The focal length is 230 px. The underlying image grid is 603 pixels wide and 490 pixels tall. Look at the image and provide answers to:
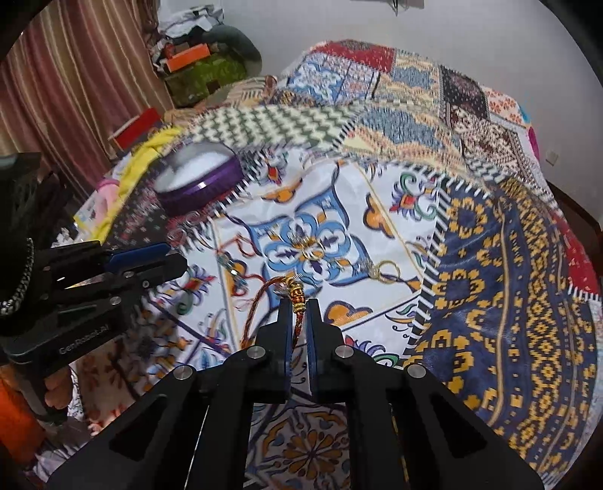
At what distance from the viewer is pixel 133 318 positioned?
0.158m

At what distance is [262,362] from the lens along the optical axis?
7.3cm

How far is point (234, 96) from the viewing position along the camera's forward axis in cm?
87.6

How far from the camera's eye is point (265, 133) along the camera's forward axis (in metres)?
0.266

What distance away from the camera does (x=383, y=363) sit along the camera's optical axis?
12.9 cm

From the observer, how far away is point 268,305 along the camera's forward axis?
162 mm

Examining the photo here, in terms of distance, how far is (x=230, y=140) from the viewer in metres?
0.294

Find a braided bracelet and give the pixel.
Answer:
(264, 302)

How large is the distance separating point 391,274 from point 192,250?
0.171 m

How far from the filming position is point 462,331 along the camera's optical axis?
3.97 inches

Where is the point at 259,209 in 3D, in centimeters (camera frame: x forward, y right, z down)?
(21.7, -3.2, -3.8)

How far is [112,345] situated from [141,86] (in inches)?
73.52

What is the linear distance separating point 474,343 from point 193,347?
18.0 centimetres

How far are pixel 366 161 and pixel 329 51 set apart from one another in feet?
1.807

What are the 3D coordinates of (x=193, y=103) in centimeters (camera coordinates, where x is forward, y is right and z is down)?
(132.9, -72.2, -105.6)

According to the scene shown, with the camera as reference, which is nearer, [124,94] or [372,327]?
[372,327]

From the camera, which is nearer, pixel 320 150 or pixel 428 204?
pixel 428 204

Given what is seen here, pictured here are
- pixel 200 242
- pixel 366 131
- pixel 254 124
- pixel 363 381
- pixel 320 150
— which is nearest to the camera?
pixel 363 381
